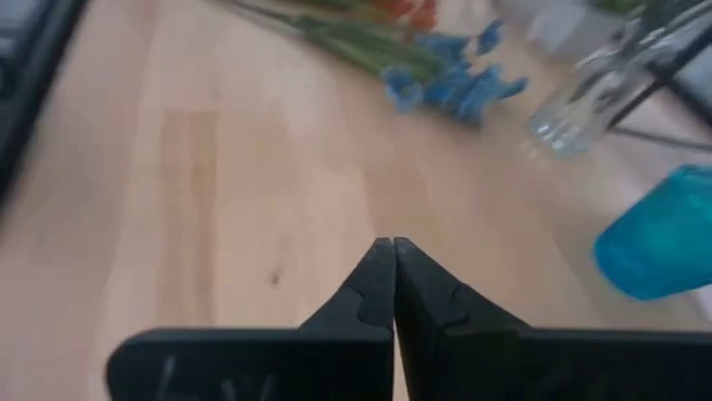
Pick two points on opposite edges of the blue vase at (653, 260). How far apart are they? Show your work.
Real size ≈ 7.5 cm
Opposite edges: (653, 191), (653, 299)
Size in pixels = 299 − 191 = 108 px
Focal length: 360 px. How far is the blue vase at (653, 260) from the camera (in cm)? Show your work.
Distance = focal length × real size / size in pixels = 360 × 7.5 / 108 = 25.0 cm
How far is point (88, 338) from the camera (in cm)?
14.9
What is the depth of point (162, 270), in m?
0.174
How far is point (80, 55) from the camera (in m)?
0.244
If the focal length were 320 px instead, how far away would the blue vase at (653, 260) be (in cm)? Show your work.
Distance = focal length × real size / size in pixels = 320 × 7.5 / 108 = 22.2 cm
